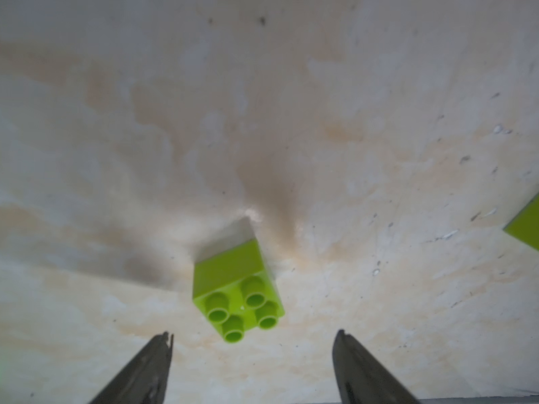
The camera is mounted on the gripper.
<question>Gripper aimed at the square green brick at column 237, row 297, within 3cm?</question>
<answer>yes</answer>
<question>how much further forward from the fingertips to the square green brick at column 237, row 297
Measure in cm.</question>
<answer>0.6</answer>
